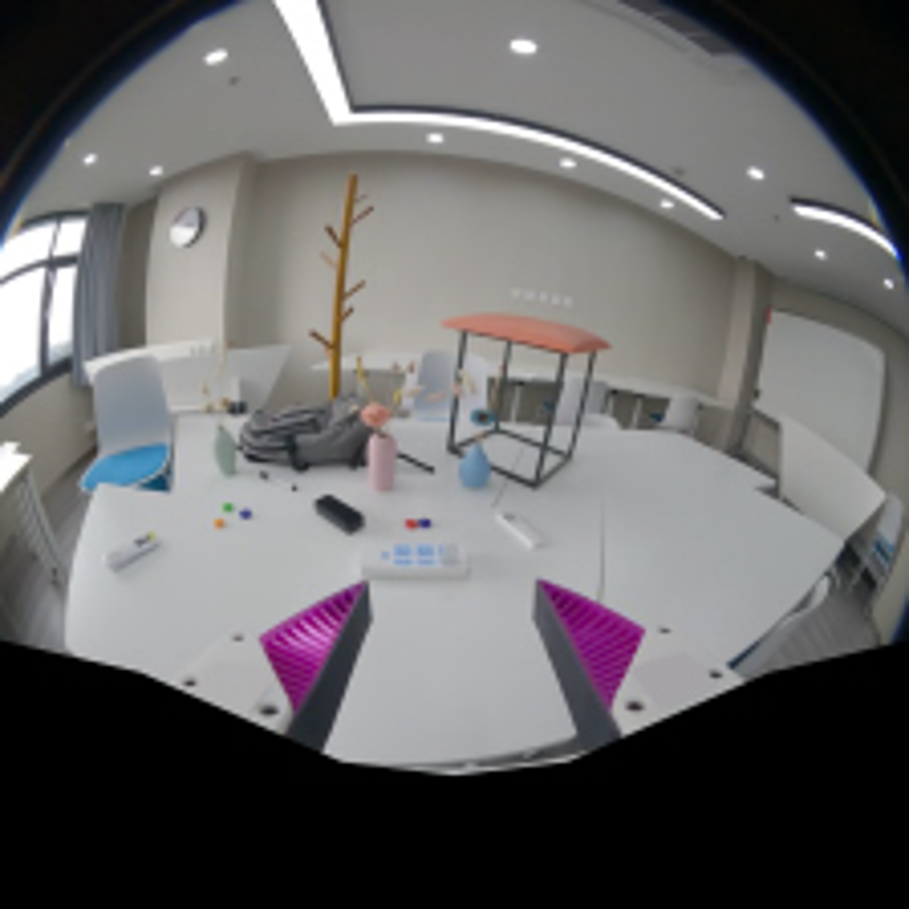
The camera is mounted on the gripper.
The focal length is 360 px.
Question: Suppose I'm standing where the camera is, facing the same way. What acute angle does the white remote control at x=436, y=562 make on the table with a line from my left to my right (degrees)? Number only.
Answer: 7

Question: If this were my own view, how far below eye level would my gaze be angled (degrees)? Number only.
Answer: 24

